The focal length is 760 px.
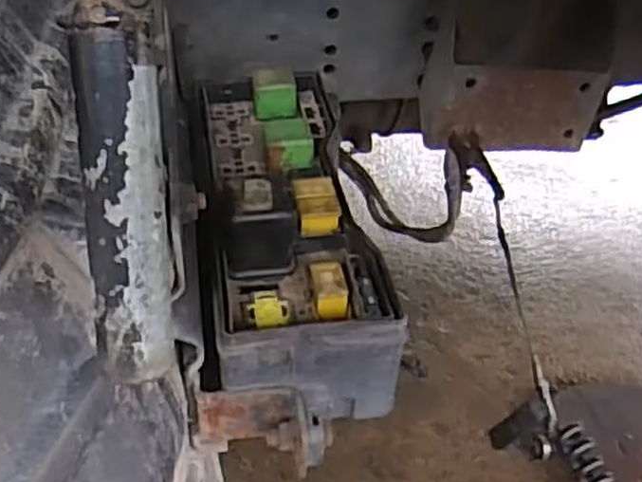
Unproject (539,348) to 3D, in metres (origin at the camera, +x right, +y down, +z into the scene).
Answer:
(0.338, 0.166, 1.200)

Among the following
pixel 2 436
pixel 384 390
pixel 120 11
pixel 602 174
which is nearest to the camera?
pixel 120 11

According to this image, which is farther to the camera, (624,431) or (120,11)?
(624,431)

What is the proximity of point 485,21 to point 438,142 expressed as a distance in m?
0.108

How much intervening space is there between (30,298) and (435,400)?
3.128 feet

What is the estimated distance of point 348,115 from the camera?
100.5 cm

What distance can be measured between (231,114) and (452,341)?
0.805 metres

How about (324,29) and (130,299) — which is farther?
(324,29)

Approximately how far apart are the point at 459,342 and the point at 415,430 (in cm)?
19.1

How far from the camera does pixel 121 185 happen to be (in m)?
0.187

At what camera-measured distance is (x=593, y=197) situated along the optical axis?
173.4cm

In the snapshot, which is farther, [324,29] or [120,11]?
[324,29]

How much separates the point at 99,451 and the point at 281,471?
2.328ft

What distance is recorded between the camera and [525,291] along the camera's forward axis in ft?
4.327

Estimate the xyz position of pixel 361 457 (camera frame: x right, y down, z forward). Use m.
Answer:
(0.052, 0.280, 1.000)

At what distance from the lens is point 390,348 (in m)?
0.353

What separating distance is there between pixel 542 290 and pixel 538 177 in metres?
0.466

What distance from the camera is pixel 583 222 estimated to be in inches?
64.16

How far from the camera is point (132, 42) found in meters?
0.179

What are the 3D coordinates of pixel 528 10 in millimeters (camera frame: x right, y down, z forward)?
(179, -199, 653)

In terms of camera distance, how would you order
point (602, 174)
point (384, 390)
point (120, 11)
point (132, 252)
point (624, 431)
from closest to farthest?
point (120, 11) < point (132, 252) < point (384, 390) < point (624, 431) < point (602, 174)

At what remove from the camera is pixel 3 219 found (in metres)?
0.239

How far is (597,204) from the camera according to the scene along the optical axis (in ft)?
5.610
